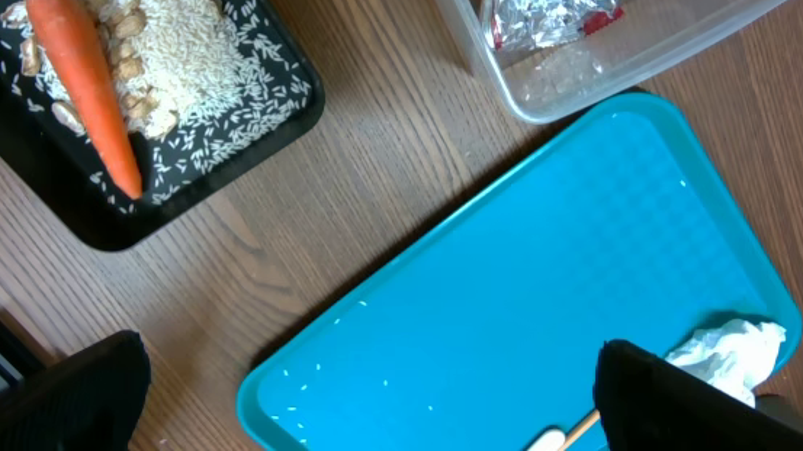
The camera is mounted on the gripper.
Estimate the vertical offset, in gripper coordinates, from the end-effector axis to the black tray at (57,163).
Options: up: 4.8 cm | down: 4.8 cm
down: 4.8 cm
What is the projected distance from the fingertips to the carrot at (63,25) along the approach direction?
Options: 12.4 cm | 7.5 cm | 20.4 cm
20.4 cm
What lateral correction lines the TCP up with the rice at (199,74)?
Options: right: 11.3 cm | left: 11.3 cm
left: 11.3 cm
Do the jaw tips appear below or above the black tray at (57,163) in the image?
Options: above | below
below
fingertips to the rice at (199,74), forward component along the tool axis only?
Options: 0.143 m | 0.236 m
0.236 m
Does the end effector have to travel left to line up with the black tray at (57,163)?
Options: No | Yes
Yes
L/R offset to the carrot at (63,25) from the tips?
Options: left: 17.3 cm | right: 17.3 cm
left: 17.3 cm
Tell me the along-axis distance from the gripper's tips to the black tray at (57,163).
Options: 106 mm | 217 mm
217 mm
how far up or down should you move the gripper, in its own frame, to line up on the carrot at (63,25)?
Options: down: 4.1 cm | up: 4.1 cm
up: 4.1 cm
